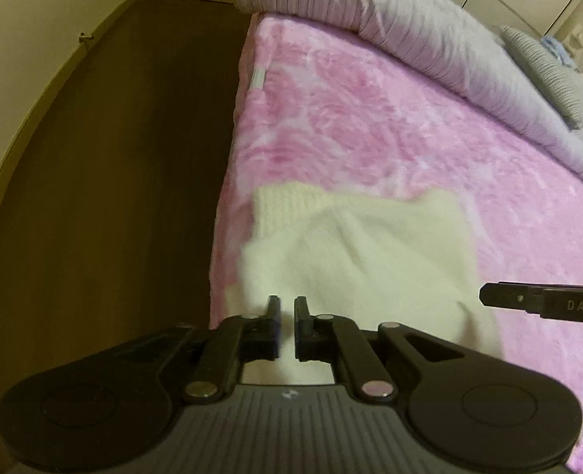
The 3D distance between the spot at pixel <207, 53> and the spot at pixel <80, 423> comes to 133.3 cm.
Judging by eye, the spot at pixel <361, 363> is 7.1 cm from the camera.
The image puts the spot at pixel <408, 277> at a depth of 20.9 cm.
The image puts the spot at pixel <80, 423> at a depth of 4.1 cm.
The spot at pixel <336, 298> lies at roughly 17.7 cm from the camera.
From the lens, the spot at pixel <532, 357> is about 27.0 cm away.
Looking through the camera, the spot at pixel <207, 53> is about 106.1 cm away.
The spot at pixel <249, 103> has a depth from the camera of 30.7 cm.
